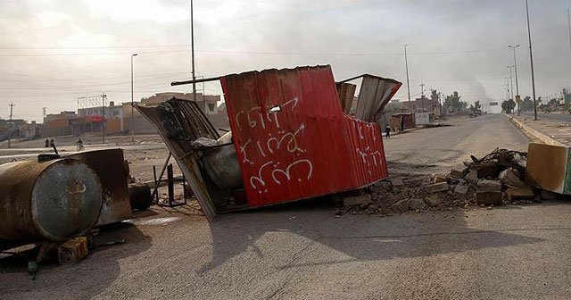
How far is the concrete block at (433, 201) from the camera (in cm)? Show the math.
Edge pixels: (425, 200), (443, 200)
Actual span ≈ 32.5 cm
Span in pixels = 443 - 425 = 18 px
Focal length ≈ 500 px
Distance = focal length · actual span / span in pixels = 500 · 32.5 / 18 = 902.8 cm
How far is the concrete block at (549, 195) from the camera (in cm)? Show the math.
Edge pixels: (539, 194), (559, 197)
Actual span ≈ 34.6 cm
Span in pixels = √((559 - 539)² + (197 - 194)²) = 20 px
Distance = focal length · actual span / span in pixels = 500 · 34.6 / 20 = 865.0 cm
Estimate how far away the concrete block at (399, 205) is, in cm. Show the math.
Edge pixels: (391, 208), (409, 203)
Actual span ≈ 33.0 cm
Span in pixels = √((409 - 391)² + (208 - 203)²) = 19 px
Distance = focal length · actual span / span in pixels = 500 · 33.0 / 19 = 868.4 cm
